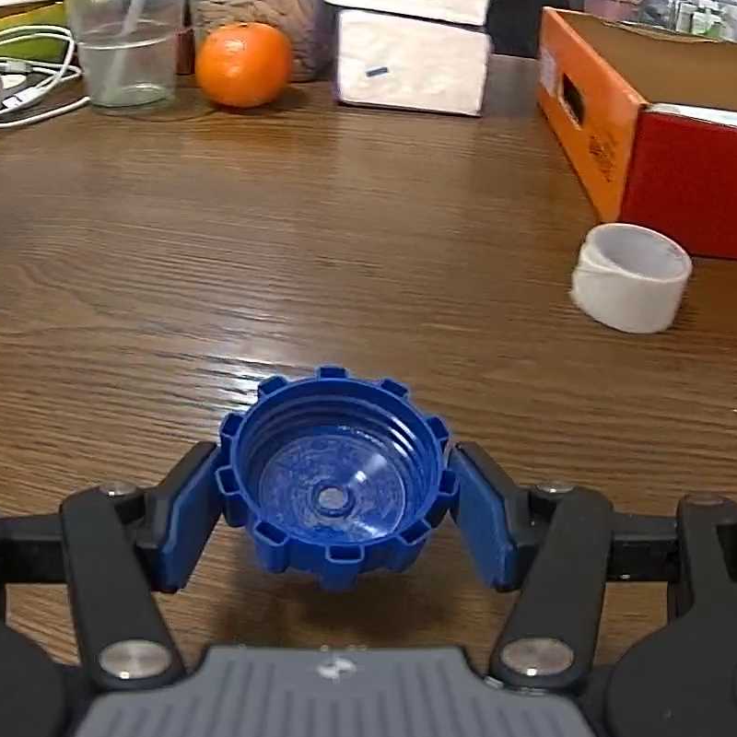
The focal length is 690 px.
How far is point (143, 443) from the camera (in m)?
0.20
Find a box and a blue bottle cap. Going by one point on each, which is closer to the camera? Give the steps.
Box: at (734, 192), depth ~ 28.2 cm
Blue bottle cap: at (340, 483), depth ~ 15.0 cm
Depths: 15.0 < 28.2
Closer to the camera: blue bottle cap
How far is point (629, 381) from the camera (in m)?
0.23
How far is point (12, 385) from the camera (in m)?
0.22
